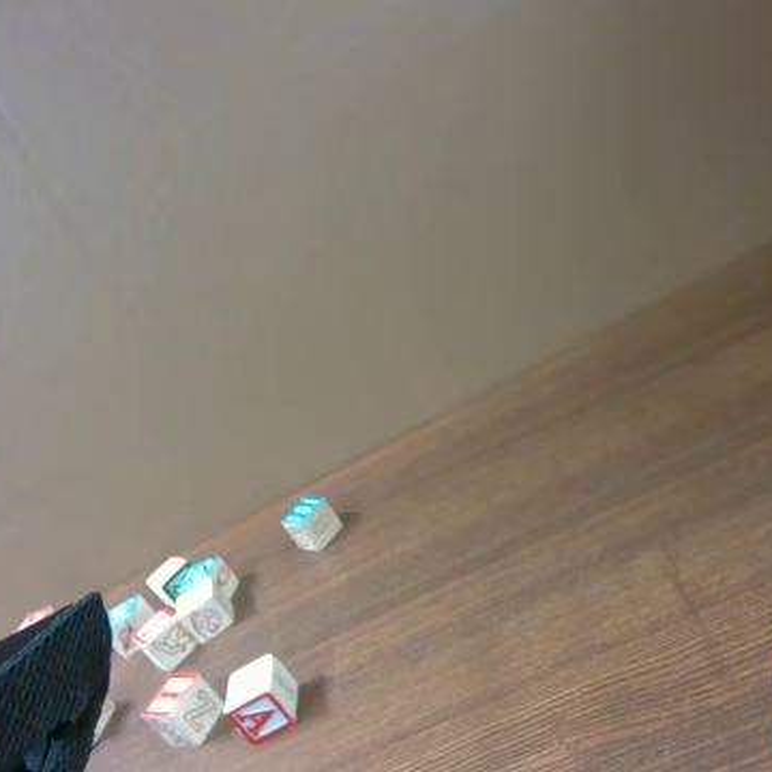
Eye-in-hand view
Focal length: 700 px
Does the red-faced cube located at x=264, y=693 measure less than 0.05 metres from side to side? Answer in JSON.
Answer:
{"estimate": true}
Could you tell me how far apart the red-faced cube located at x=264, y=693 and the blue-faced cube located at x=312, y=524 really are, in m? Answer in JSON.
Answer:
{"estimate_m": 0.174}
